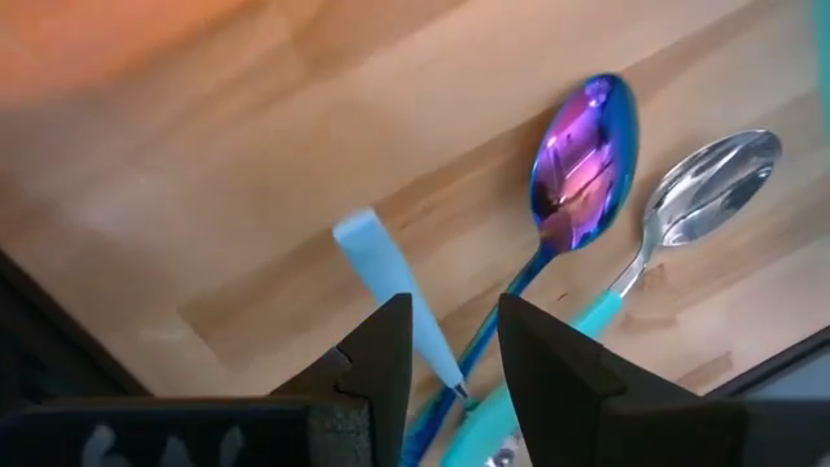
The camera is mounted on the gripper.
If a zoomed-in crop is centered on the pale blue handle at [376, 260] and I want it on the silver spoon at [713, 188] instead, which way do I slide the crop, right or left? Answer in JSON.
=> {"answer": "right"}
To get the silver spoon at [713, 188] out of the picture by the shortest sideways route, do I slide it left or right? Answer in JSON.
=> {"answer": "right"}
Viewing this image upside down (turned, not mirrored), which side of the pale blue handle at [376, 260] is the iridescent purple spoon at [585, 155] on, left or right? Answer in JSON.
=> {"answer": "left"}
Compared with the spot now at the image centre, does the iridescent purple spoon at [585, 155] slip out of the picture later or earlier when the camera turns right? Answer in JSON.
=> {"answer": "later"}
